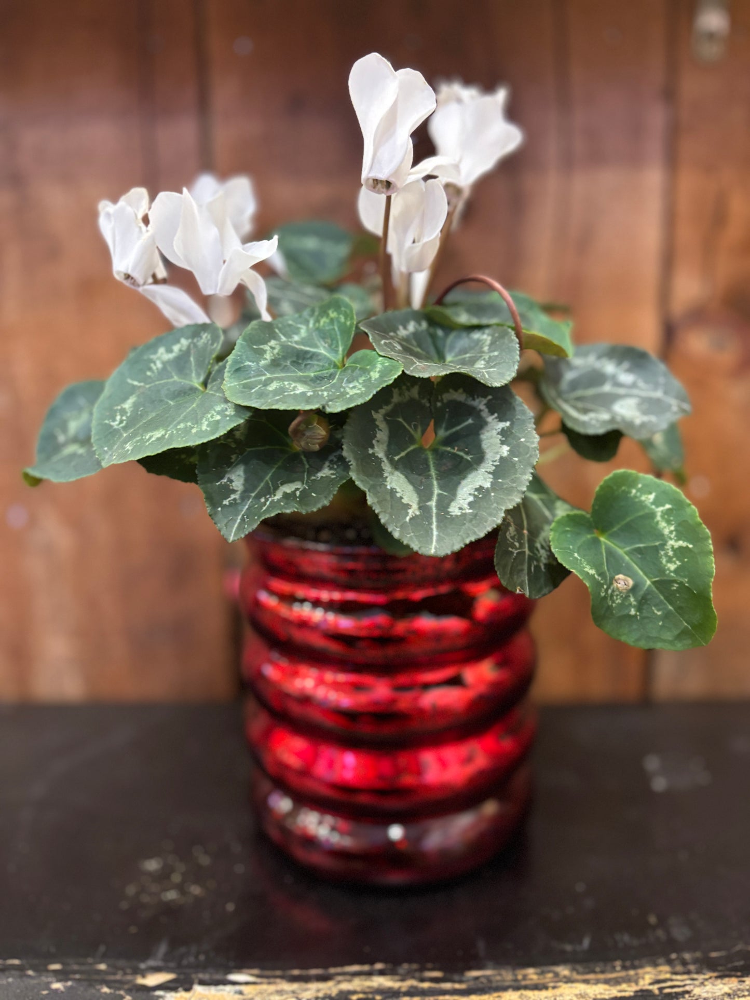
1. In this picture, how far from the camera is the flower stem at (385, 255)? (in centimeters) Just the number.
40.1
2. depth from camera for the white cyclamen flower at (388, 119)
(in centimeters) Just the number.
35.3
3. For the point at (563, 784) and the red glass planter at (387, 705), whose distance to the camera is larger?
point at (563, 784)
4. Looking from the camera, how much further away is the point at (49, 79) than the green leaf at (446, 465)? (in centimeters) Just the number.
20.5
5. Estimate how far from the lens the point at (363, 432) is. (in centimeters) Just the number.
35.7
